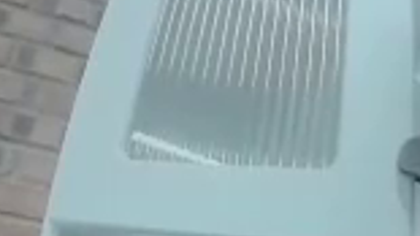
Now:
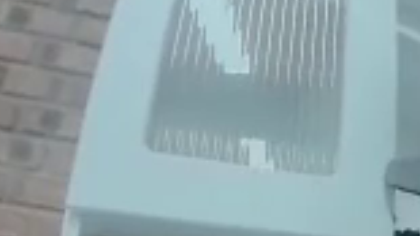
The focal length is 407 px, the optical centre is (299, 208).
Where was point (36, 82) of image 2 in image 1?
[10, 85]
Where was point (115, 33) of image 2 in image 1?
[102, 37]
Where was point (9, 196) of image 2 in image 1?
out of view
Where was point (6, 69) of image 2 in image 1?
out of view
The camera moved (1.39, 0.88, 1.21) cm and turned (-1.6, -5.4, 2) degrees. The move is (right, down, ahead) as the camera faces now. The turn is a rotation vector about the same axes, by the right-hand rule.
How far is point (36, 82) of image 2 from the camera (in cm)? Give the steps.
Match in image 1: (10, 85)
Lens distortion: too large to triangulate
Estimated depth ≈ 59.8 cm
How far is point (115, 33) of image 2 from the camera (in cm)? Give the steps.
Match in image 1: (102, 37)
Lens distortion: too large to triangulate
Estimated depth ≈ 35.6 cm
